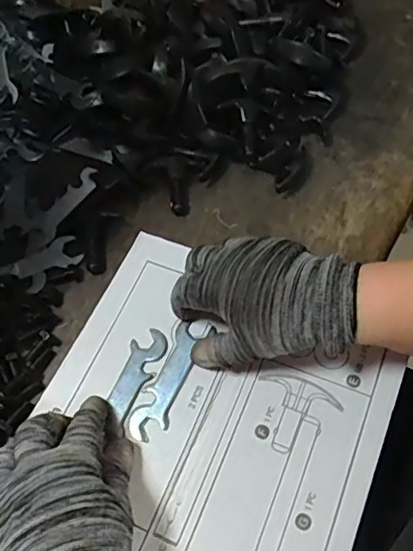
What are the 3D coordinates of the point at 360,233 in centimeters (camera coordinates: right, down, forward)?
(12.6, -3.4, 45.2)

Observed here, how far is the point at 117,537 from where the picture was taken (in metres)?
0.297

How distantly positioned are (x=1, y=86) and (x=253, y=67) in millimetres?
228

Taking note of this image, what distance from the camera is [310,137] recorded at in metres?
0.502

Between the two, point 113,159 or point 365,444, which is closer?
point 365,444

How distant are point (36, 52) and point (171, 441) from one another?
39.5cm

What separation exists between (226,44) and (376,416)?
345 mm

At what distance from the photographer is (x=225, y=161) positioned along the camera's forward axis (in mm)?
492

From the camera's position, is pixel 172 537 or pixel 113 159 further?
pixel 113 159

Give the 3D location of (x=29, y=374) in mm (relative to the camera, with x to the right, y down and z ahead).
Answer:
(-129, 72, 407)

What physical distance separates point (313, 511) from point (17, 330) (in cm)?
24.4

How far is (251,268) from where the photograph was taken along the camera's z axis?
0.354 meters

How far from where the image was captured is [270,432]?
37.2cm

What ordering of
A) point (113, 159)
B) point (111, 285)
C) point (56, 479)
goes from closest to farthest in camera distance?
point (56, 479) → point (111, 285) → point (113, 159)

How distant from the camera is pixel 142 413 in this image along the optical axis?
0.383 m

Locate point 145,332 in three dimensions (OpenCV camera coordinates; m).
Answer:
(-0.045, 0.042, 0.413)

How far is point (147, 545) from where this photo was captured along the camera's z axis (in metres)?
0.343

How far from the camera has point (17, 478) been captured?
311 millimetres

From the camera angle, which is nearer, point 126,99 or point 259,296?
point 259,296

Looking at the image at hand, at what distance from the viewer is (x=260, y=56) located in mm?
493

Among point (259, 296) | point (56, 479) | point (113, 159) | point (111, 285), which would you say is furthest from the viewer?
point (113, 159)

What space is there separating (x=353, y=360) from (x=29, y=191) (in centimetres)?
31.3

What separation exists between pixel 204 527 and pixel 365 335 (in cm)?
15.6
